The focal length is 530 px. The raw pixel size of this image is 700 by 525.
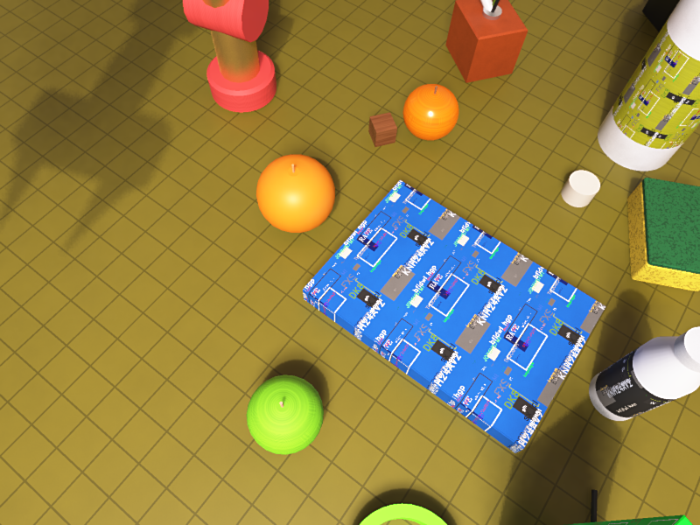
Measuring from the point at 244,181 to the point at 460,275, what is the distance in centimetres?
26.5

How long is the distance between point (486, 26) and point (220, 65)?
0.318 metres

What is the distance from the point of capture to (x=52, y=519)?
0.445 m

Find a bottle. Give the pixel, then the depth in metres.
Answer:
(648, 376), 0.412 metres

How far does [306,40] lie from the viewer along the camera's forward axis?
2.362 ft

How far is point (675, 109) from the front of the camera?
1.789 feet

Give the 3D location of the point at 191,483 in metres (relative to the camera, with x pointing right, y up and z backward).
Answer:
(-0.137, -0.190, -0.460)

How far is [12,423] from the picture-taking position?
0.480 meters

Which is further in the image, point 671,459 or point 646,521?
point 671,459

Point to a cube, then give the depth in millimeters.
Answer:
(382, 129), 617 millimeters

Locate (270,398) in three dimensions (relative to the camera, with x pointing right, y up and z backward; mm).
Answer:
(-65, -111, -437)

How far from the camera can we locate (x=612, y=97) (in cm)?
68.5

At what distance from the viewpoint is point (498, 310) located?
517 mm

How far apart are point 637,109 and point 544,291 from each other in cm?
23.1

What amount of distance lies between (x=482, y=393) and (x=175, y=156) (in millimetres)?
428

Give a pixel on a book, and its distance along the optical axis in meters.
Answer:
[457,311], 0.515 meters

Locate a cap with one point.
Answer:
[580,188]

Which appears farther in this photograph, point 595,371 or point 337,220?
point 337,220

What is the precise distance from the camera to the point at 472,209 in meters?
0.599

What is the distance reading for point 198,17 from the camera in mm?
557

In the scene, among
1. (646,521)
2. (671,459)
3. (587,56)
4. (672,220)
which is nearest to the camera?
(646,521)
